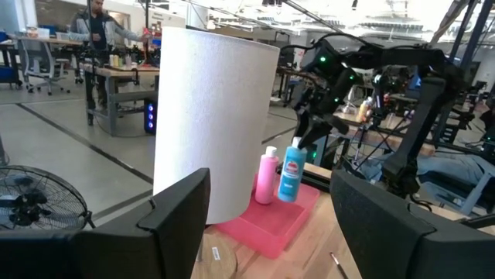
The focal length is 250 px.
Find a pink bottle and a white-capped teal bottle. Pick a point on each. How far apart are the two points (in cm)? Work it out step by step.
Pink bottle: pixel (264, 194), depth ~ 70.8 cm
White-capped teal bottle: pixel (291, 177), depth ~ 62.0 cm
Difference in the image plane ~ 8.6 cm
Depth difference = 70.8 - 62.0 = 8.8 cm
Straight-line distance = sqrt(difference in the image plane**2 + depth difference**2) = sqrt(8.6**2 + 8.8**2) = 12.3 cm
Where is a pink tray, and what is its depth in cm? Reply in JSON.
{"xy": [250, 229], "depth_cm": 53.1}
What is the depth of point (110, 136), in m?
3.48
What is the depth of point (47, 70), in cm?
501.9
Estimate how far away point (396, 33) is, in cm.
499.1
